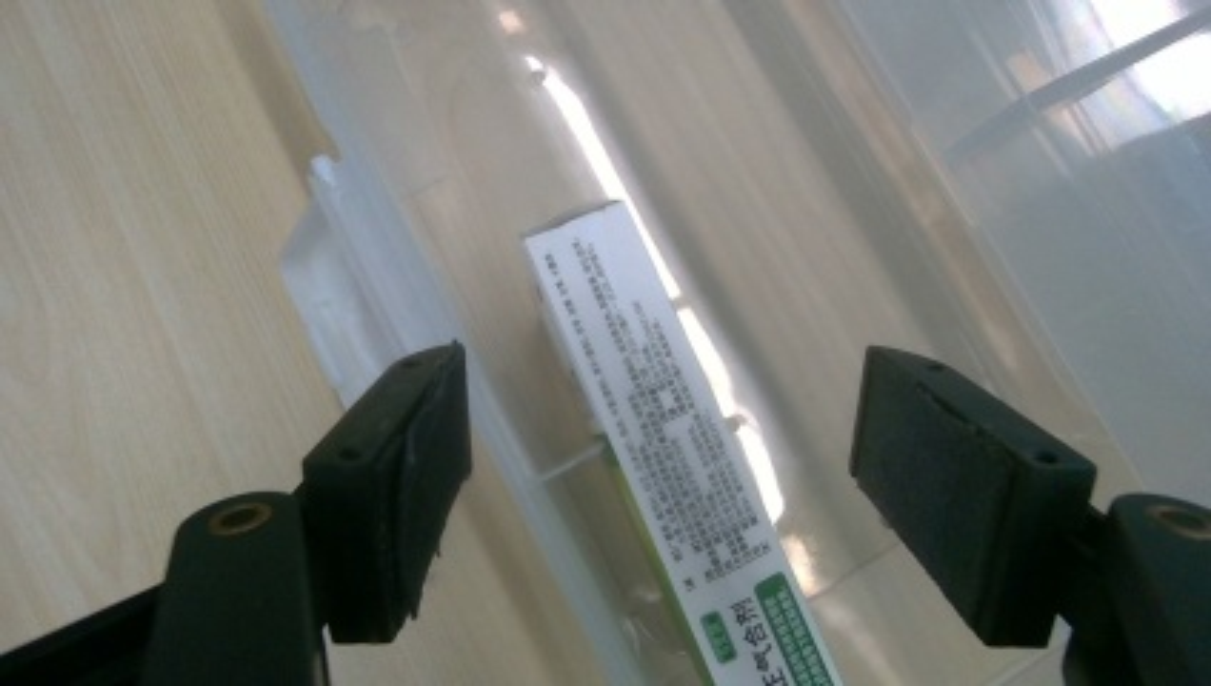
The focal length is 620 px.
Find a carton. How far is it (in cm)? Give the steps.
Position in the image: (672, 458)
Endpoints: (629, 483), (733, 437)
Span in the image = √((733 − 629)² + (483 − 437)²) = 114 px
True span ≈ 2.7 cm
Depth = focal length × true span ÷ span in the image = 620 × 2.7 ÷ 114 = 14.7 cm
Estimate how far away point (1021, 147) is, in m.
0.277
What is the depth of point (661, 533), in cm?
14.4
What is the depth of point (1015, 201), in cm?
27.3
